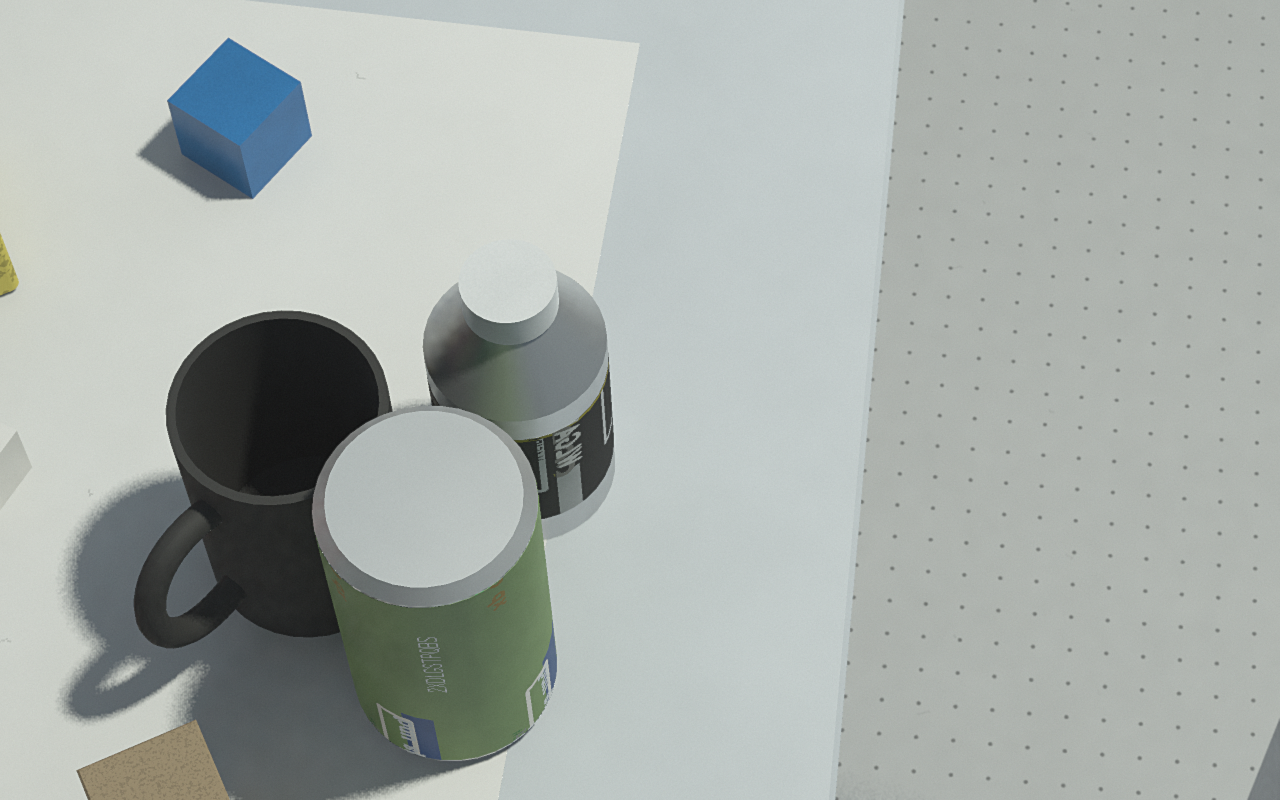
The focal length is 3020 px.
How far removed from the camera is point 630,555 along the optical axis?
100.1cm

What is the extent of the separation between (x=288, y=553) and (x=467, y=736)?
0.264ft

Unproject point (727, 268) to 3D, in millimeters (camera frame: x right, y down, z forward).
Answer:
(31, -46, 1056)

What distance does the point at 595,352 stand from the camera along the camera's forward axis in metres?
0.941

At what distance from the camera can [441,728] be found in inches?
36.97

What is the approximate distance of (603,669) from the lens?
981mm

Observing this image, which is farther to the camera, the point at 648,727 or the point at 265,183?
the point at 265,183

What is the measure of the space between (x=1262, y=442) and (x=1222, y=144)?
0.246 meters

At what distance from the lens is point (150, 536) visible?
1.009 metres

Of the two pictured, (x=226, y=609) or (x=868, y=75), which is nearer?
(x=226, y=609)

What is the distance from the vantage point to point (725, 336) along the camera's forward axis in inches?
41.03

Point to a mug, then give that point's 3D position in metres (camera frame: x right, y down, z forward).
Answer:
(258, 442), at (-0.126, 0.014, 0.999)

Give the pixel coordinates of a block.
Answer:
[240,117]

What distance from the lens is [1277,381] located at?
208.0 centimetres

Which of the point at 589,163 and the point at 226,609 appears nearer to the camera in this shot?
the point at 226,609

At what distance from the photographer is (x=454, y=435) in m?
0.885

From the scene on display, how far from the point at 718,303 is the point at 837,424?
0.206 feet

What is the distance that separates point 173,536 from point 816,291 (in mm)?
256

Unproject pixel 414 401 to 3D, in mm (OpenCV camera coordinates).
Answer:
(-77, 1, 1032)
